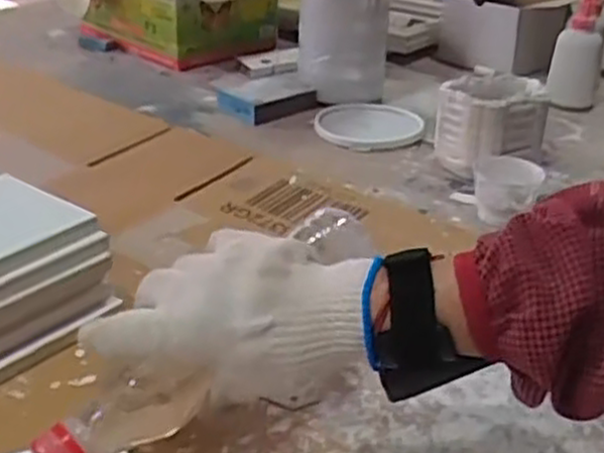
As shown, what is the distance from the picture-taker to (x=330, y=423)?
485 millimetres

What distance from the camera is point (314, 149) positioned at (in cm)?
89.5

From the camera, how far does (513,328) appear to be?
360mm

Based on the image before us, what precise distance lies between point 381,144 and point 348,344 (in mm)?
509

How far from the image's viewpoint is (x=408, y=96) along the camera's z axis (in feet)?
3.496

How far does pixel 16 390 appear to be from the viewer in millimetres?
505

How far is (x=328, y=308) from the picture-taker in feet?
1.277

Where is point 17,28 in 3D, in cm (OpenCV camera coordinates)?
(-41.0, -28.5, 118.2)

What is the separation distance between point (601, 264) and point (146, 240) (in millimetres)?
404

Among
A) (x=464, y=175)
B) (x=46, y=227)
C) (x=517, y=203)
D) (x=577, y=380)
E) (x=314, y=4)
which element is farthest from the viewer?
(x=314, y=4)

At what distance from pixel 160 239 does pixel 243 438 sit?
9.43 inches

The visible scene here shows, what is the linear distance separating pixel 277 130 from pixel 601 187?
0.574 metres

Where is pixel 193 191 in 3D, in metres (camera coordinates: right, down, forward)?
(-0.099, -0.032, 0.736)

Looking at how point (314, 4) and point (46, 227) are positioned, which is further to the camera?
point (314, 4)

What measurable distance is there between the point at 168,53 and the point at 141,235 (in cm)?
46.5

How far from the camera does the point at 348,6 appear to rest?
95.8 cm

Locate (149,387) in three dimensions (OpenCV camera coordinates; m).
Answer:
(-0.082, 0.087, 0.435)

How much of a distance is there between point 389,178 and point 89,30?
0.568 metres

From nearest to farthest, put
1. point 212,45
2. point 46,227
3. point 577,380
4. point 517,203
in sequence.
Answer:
point 577,380, point 46,227, point 517,203, point 212,45

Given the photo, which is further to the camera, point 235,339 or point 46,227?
point 46,227

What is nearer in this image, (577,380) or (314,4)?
(577,380)

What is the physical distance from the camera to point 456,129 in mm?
792

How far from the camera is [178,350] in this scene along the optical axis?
400 millimetres
